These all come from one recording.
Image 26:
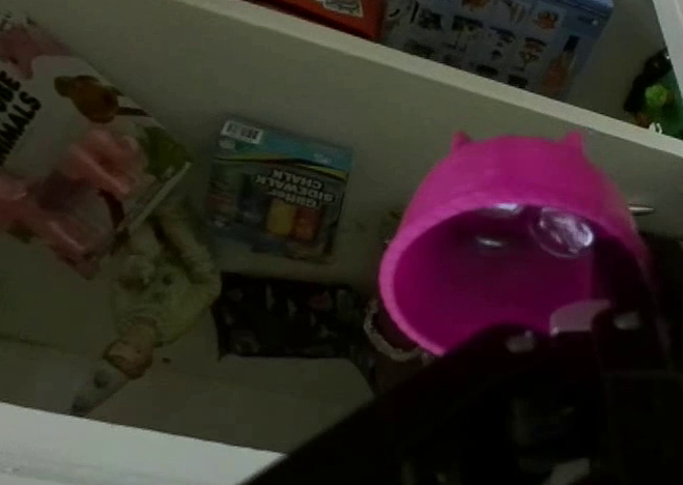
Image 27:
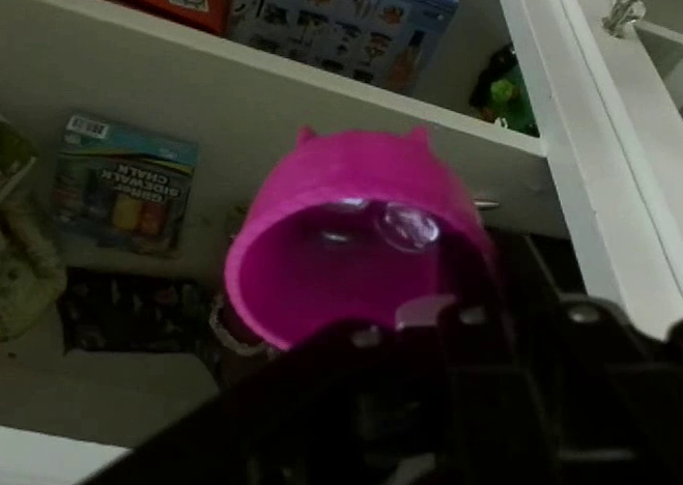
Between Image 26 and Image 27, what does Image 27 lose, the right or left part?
left

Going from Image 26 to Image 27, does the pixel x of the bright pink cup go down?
yes

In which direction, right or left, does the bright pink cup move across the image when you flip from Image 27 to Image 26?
right

